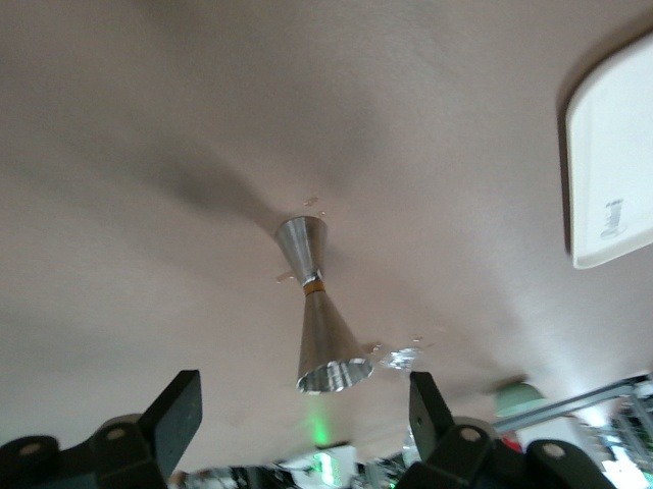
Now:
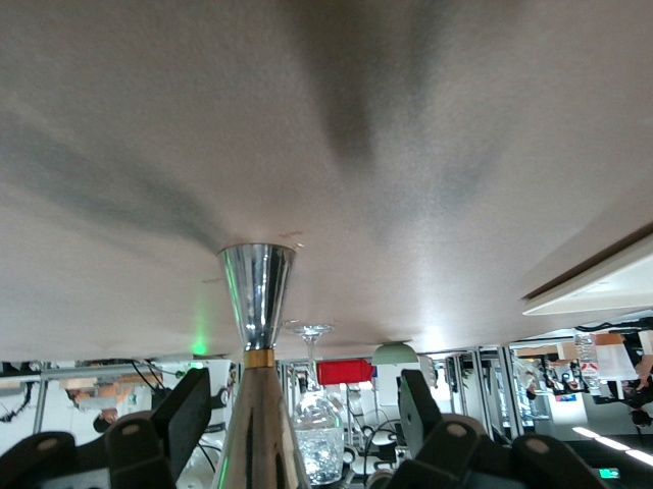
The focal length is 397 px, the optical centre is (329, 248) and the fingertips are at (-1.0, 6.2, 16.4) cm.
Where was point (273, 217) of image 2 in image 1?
[293, 184]
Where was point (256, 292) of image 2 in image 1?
[302, 248]
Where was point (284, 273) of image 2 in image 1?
[319, 235]
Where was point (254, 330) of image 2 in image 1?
[307, 274]
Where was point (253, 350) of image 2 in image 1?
[308, 283]
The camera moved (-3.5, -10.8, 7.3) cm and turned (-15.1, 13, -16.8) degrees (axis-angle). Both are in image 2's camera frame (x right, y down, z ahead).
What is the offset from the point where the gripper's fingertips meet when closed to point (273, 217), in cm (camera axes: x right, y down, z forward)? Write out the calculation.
In image 1: (293, 184)
Lens distortion: small
Without the rotation = (293, 184) rotated by (15.1, -13, 16.8) degrees = (232, 41)
Disparity in y = 41 − 217 = -176 px
Pixels from centre = 41 − 248 = -207 px
Depth = (focal length × move down − pixels from centre × move ahead) ÷ disparity = (397 × (-10.8) − (-207) × 7.3) ÷ (-176) = (-4287.6 − (-1511.1)) ÷ (-176) = -2776.5 ÷ (-176) = 15.8 cm
Right of the camera = (x − centre x) × depth ÷ focal length = (273 − 329) × 15.8 ÷ 397 = -2.2 cm
Down from the camera = (y − centre y) × depth ÷ focal length = (217 − 248) × 15.8 ÷ 397 = -1.2 cm
From the fingertips = (right, down, depth) − fingertips = (-2.2, -1.2, 15.8) − (-1.0, 6.2, 16.4) = (-1.2, -7.4, -0.6) cm
Between the fingers? no
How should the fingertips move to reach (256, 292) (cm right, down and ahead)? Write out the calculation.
In image 1: (302, 248)
Lens distortion: small
Without the rotation = (302, 248) rotated by (15.1, -13, 16.8) degrees = (224, 117)
Disparity in y = 117 − 292 = -175 px
Pixels from centre = 117 − 248 = -131 px
Depth = (focal length × move down − pixels from centre × move ahead) ÷ disparity = (397 × (-10.8) − (-131) × 7.3) ÷ (-175) = (-4287.6 − (-956.3)) ÷ (-175) = -3331.3 ÷ (-175) = 19.0 cm
Right of the camera = (x − centre x) × depth ÷ focal length = (256 − 329) × 19.0 ÷ 397 = -3.5 cm
Down from the camera = (y − centre y) × depth ÷ focal length = (292 − 248) × 19.0 ÷ 397 = 2.1 cm
From the fingertips = (right, down, depth) − fingertips = (-3.5, 2.1, 19.0) − (-1.0, 6.2, 16.4) = (-2.5, -4.1, 2.6) cm
Between the fingers? no
